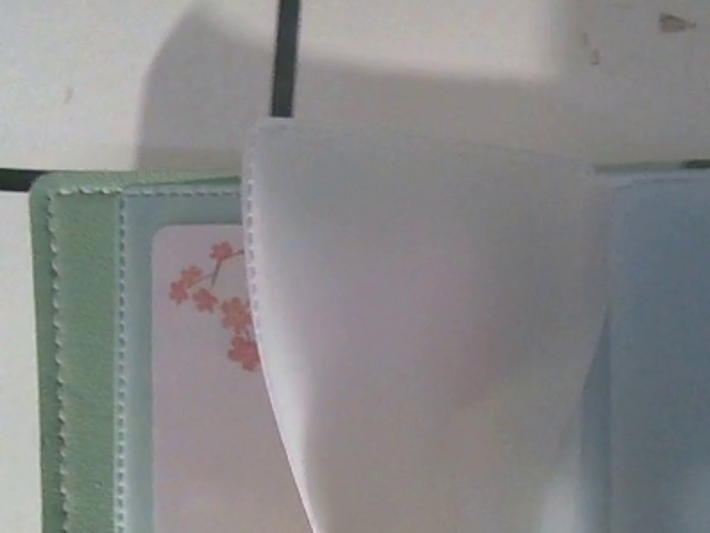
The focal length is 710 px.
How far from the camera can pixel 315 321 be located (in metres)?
0.101

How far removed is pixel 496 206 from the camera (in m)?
0.106

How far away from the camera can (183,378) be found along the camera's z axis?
4.42 inches

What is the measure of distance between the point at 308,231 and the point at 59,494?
0.059 metres

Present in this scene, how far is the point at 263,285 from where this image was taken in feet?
0.336

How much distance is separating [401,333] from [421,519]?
27 mm

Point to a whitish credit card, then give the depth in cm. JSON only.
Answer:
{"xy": [199, 415], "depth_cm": 11.1}

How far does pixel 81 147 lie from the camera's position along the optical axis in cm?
12.5

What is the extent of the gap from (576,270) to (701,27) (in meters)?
0.046

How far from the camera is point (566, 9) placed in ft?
0.387

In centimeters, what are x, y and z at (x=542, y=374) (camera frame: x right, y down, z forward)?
(2.9, 1.6, 10.5)

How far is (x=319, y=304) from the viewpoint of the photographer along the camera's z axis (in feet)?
0.331

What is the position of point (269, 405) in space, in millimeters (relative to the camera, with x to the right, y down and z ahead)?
(-13, 22, 110)

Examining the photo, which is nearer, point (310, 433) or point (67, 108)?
point (310, 433)

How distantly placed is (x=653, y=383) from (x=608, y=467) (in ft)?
0.049

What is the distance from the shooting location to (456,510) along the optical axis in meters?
0.099

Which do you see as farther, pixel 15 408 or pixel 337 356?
pixel 15 408
